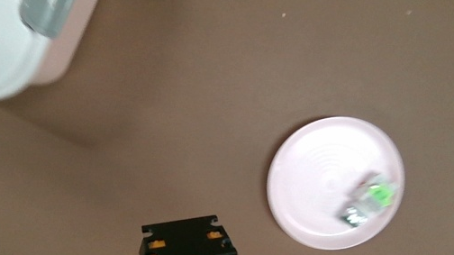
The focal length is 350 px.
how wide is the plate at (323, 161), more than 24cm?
nope
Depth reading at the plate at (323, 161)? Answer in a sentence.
The depth is 48.2cm.
